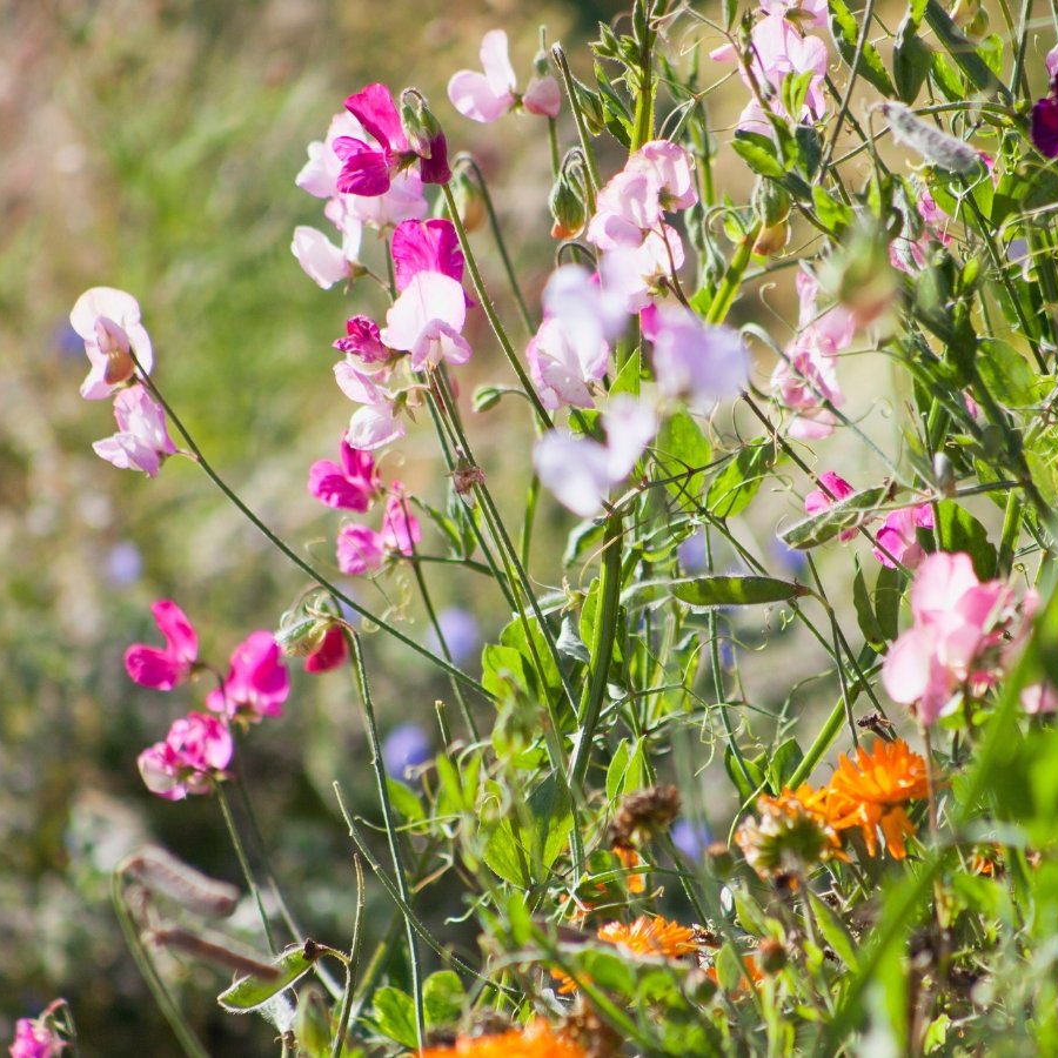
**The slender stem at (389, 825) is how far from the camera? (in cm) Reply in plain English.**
In camera coordinates, the slender stem at (389, 825) has a depth of 89.0 centimetres.

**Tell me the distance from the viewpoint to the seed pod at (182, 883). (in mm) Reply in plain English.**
The seed pod at (182, 883) lies at roughly 824 millimetres from the camera.

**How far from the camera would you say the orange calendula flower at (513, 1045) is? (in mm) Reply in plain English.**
The distance between the lens and the orange calendula flower at (513, 1045) is 734 millimetres.

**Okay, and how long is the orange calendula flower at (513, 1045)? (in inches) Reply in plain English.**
The longest measurement of the orange calendula flower at (513, 1045) is around 2.4 inches.

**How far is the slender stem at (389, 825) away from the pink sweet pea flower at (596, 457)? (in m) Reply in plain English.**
A straight line from the slender stem at (389, 825) to the pink sweet pea flower at (596, 457) would be 0.278 metres long.

